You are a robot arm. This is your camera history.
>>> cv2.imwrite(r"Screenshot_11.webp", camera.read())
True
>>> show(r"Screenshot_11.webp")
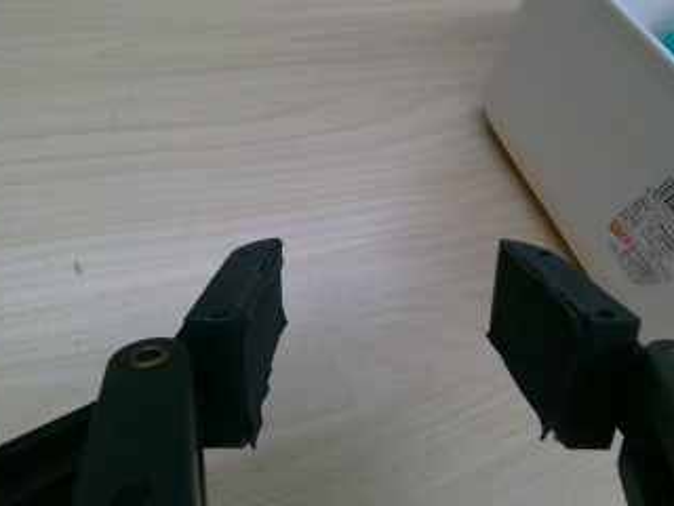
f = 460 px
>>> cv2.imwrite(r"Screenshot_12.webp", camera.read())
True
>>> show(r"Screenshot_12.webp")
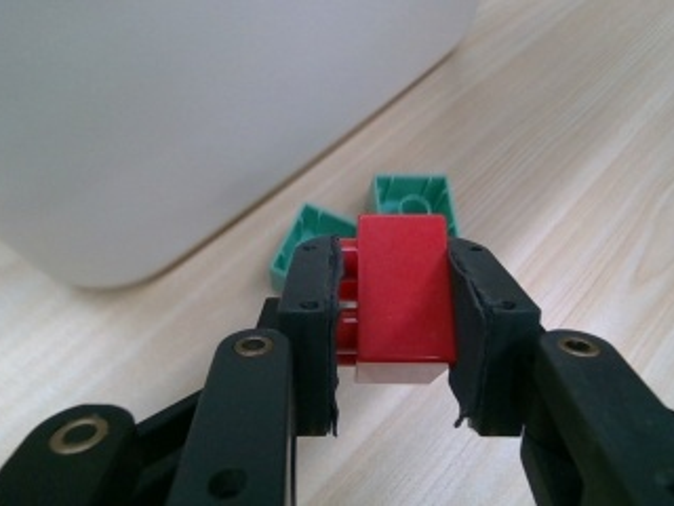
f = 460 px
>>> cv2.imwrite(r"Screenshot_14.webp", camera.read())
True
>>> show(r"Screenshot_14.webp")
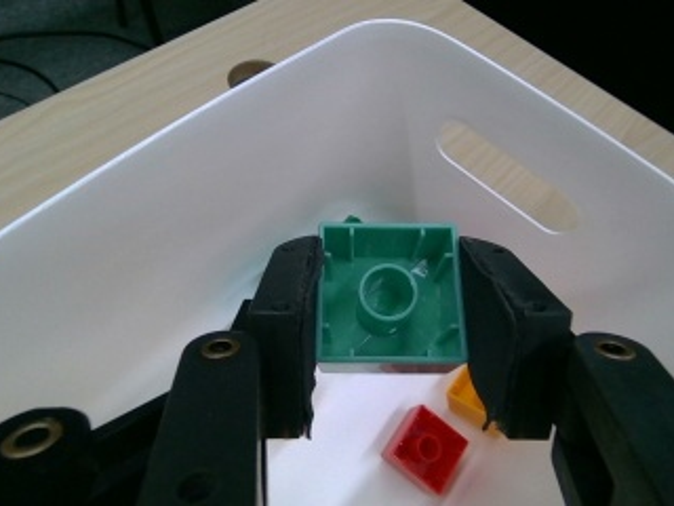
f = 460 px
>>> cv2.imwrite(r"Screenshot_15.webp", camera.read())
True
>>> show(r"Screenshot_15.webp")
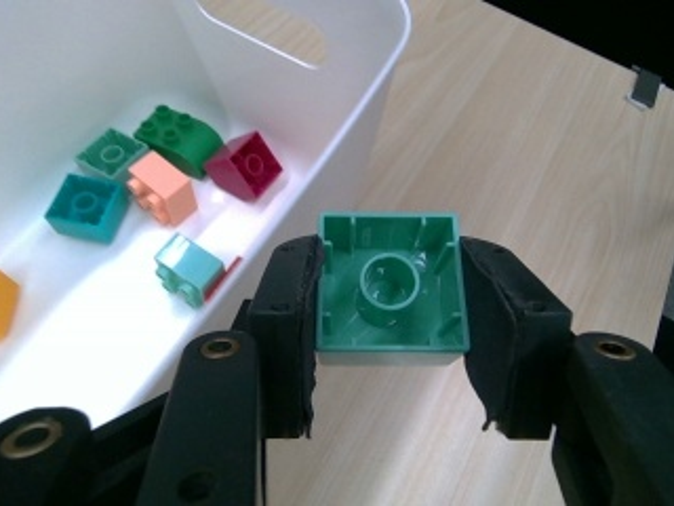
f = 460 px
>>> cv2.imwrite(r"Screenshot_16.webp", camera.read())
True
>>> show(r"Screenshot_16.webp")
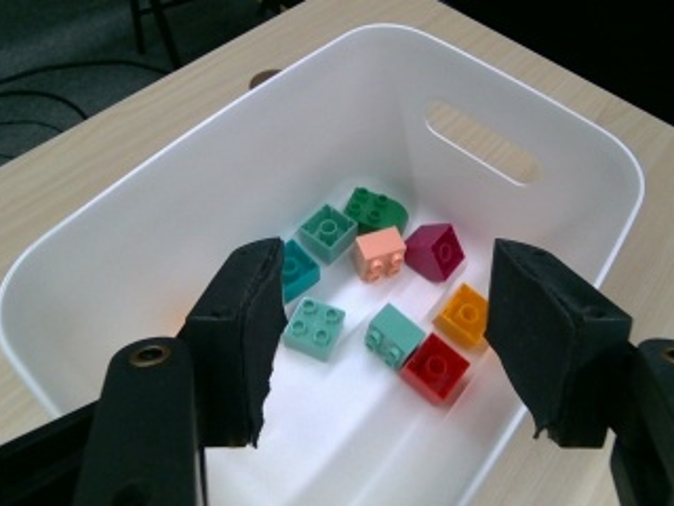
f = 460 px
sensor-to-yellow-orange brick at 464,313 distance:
307 mm.
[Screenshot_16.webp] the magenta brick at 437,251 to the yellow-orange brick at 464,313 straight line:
47 mm.
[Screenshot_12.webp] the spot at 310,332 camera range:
71 mm.
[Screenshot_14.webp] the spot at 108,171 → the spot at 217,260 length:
99 mm.
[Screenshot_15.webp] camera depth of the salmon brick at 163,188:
264 mm.
